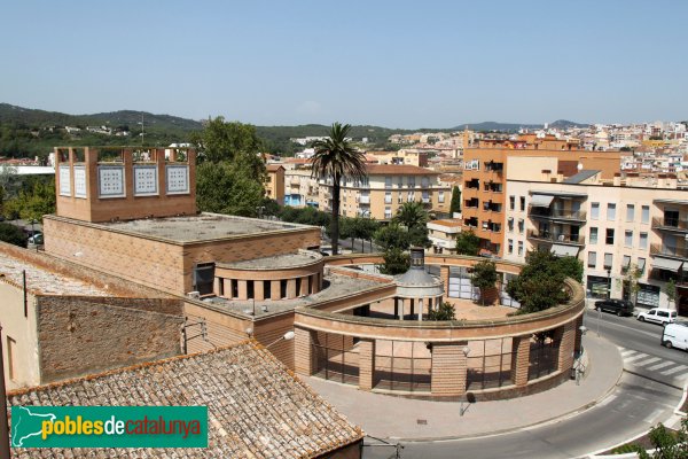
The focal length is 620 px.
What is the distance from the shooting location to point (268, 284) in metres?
36.4

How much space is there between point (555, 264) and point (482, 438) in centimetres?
2282

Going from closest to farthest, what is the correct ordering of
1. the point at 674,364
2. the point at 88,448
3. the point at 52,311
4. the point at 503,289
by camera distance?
1. the point at 88,448
2. the point at 52,311
3. the point at 674,364
4. the point at 503,289

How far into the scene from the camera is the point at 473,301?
5269 centimetres

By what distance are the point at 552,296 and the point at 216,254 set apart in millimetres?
21344

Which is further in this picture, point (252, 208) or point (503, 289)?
point (252, 208)

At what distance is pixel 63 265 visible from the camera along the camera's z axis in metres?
36.0

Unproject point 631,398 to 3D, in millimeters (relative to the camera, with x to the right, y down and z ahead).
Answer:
(15632, 9205, 33625)

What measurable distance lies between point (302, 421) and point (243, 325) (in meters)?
15.6

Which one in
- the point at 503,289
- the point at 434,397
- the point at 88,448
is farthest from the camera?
the point at 503,289

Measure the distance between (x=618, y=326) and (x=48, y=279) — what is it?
41338mm

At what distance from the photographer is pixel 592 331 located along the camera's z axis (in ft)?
155

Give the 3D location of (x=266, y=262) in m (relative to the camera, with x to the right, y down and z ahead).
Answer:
(-4.90, 2.07, 39.09)

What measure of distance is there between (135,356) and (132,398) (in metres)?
12.1

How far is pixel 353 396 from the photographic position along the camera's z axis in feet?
104

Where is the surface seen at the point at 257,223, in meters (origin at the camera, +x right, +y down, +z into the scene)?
(-6.69, -0.49, 47.72)

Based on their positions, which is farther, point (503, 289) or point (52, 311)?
point (503, 289)

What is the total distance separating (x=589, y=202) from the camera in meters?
59.5

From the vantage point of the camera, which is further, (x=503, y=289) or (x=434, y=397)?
(x=503, y=289)

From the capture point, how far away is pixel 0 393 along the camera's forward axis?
24.7ft

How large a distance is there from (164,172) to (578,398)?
32484mm

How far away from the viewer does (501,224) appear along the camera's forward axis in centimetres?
7150

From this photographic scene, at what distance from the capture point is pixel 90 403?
51.5 ft
